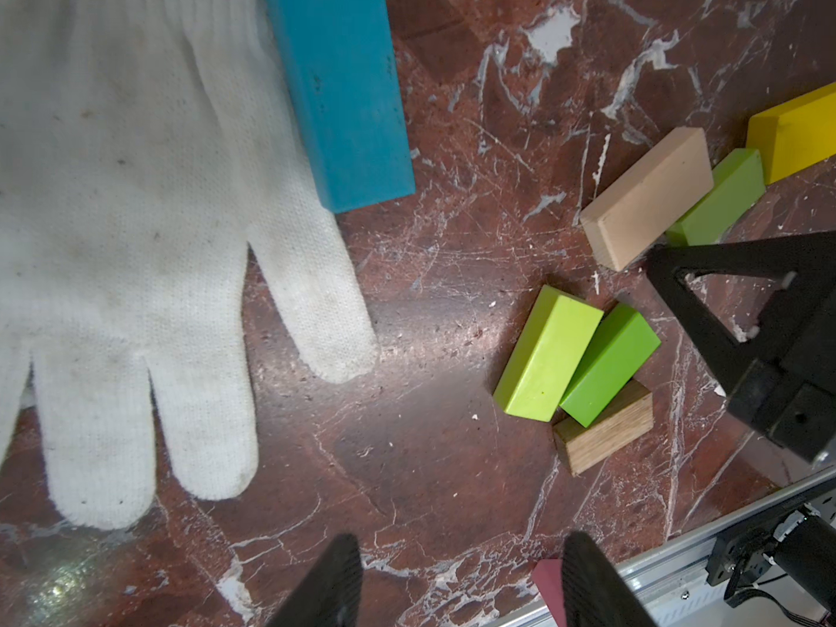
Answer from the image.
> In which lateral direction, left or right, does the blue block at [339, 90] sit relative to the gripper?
left
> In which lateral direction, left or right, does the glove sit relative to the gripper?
left
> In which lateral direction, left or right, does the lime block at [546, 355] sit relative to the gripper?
right
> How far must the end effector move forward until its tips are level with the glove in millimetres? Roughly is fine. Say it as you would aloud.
fifty-one millimetres
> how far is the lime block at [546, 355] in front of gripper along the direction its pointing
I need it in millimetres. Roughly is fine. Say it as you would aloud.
ninety-nine millimetres
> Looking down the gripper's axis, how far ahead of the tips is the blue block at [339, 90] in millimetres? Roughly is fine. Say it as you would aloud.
sixty-seven millimetres
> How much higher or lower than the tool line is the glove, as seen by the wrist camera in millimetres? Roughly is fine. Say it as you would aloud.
up: sixty-three millimetres
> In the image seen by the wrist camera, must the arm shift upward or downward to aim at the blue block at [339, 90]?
up
